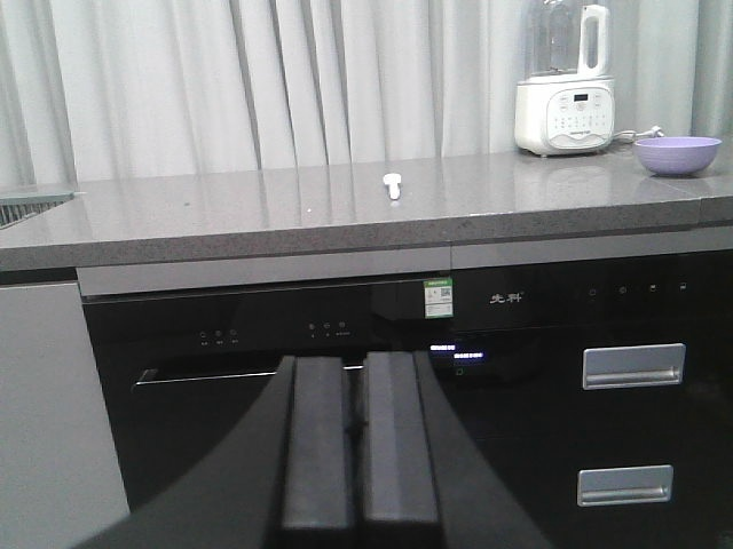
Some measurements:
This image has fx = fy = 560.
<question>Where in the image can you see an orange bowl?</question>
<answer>I don't see the orange bowl anywhere in the frame.</answer>
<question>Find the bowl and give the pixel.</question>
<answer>(678, 154)</answer>
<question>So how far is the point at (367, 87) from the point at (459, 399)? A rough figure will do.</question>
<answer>The distance is about 82 cm.</answer>
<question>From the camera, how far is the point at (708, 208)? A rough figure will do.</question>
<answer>Around 84 cm.</answer>
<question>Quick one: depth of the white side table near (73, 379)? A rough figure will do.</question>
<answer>I can't see the white side table here.</answer>
